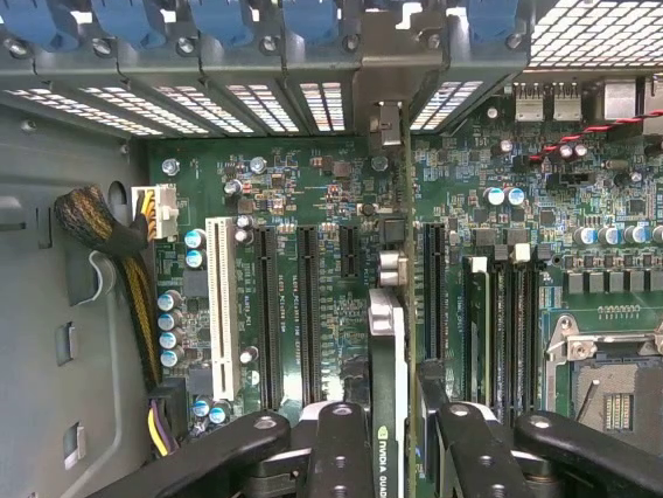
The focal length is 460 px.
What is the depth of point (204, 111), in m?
0.16
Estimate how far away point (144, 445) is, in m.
0.22
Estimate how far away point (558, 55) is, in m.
0.17
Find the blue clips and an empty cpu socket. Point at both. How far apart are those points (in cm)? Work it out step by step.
Blue clips: at (221, 2), depth ~ 9.9 cm
Empty cpu socket: at (620, 400), depth ~ 23.5 cm
Gap in the image plane ~ 21.0 cm
Depth gap = 23.5 - 9.9 = 13.6 cm
Total distance = sqrt(gap in the image plane**2 + depth gap**2) = sqrt(21.0**2 + 13.6**2) = 25.0 cm
